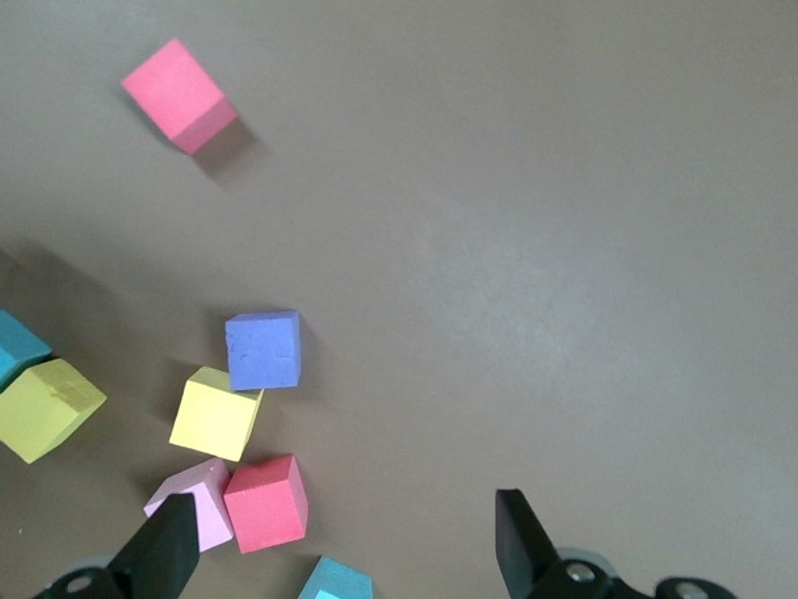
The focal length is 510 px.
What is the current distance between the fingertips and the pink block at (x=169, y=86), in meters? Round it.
approx. 0.39 m
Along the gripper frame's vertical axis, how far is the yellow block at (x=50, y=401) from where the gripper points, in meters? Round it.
0.05 m down
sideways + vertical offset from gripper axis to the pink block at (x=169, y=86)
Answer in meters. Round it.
0.16 m left; 0.22 m up
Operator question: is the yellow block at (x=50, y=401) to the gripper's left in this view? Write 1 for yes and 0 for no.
1
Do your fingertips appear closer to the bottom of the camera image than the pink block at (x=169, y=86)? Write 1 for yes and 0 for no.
1
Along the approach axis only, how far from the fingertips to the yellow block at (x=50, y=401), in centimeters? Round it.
approx. 27 cm
